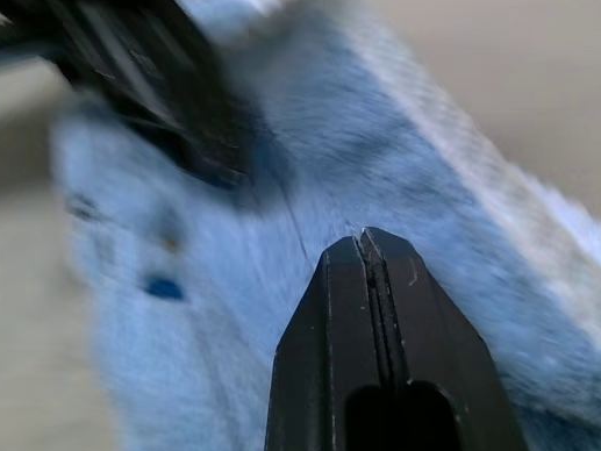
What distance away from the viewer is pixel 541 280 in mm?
76

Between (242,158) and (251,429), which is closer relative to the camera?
(251,429)

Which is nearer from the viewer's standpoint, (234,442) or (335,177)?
(234,442)

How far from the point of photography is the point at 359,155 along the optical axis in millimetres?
110

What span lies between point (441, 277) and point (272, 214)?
4.5 cm

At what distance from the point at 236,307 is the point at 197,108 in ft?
0.160

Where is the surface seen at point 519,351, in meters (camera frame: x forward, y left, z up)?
(0.074, -0.036, -0.021)

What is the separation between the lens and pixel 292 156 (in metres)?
0.119

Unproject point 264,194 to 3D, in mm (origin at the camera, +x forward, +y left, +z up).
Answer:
(118, 9, 8)

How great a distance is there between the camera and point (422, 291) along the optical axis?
0.231 feet

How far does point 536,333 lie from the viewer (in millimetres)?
74

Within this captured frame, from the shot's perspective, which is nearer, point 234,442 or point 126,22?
point 234,442

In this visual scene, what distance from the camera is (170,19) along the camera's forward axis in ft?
0.403

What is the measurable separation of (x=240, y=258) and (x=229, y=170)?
21 mm

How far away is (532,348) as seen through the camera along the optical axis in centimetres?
7.3

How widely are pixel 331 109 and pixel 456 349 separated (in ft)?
0.221

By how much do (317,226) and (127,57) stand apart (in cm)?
6.8

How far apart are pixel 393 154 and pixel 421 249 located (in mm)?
25

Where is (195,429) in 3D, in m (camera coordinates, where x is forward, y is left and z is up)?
(0.080, 0.018, -0.035)

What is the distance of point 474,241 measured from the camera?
86mm

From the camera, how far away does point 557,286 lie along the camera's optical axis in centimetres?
7.5
